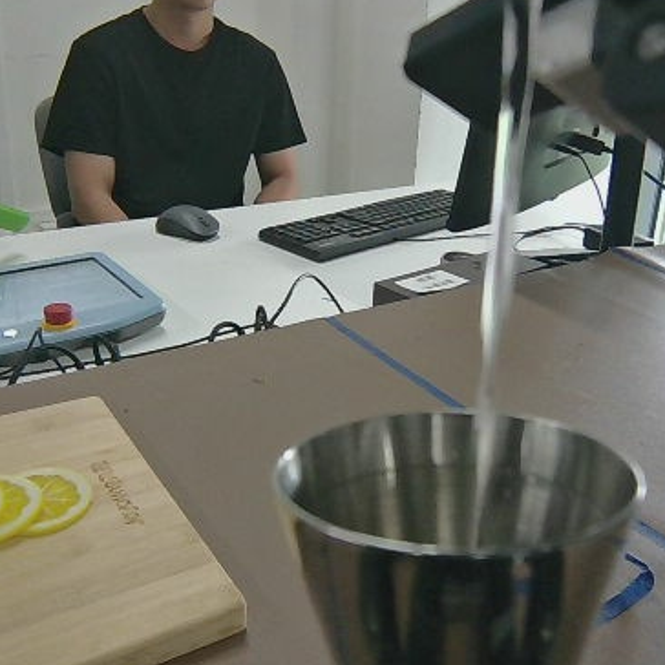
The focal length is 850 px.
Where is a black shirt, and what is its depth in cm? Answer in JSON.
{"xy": [181, 117], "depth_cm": 169.4}
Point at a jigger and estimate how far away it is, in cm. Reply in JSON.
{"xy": [457, 565], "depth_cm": 17.9}
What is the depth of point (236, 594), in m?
0.413
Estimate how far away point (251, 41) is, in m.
1.780
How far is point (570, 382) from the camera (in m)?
0.689
